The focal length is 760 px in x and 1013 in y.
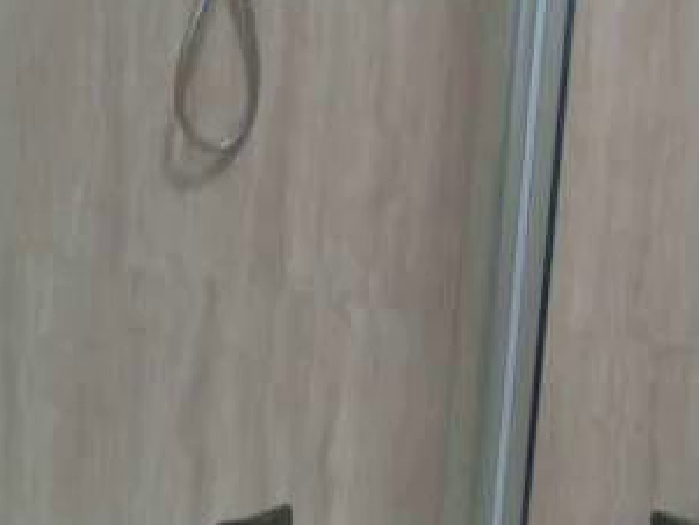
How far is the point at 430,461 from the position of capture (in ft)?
3.925

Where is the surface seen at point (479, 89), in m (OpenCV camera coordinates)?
(0.201, -0.197, 1.145)

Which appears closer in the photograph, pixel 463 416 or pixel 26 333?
pixel 463 416

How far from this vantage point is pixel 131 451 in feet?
4.035

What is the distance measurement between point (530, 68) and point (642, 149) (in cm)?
48.4

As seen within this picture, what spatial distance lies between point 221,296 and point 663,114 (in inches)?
28.66

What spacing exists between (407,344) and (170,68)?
1.593 ft

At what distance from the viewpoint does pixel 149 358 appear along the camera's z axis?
1.225 metres

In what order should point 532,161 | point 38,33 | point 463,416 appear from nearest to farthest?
point 532,161
point 463,416
point 38,33

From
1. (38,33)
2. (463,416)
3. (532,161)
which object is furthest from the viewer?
(38,33)

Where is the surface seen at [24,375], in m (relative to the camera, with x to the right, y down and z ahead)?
(-0.494, 0.131, 1.237)

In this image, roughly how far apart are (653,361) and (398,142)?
48.4cm

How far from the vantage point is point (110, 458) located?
1232mm

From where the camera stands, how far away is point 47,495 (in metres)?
1.240

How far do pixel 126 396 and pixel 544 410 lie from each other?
0.655 metres

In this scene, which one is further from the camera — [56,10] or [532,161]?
[56,10]

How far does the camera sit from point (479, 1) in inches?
46.57

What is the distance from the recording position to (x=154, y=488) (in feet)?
4.034

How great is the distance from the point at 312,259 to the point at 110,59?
384 mm

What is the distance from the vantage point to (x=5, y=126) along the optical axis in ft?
4.046

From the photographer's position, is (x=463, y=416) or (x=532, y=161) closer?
(x=532, y=161)

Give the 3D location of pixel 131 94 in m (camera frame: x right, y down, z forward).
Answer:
(-0.328, -0.194, 1.220)

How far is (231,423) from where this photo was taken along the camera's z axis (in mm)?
1219
